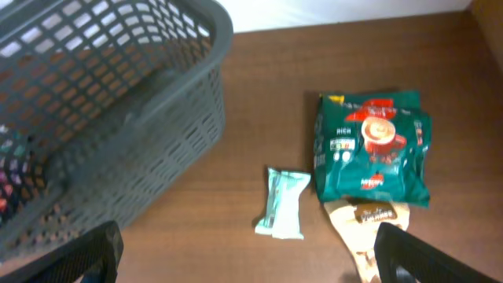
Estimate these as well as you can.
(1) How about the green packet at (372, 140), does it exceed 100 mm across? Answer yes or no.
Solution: yes
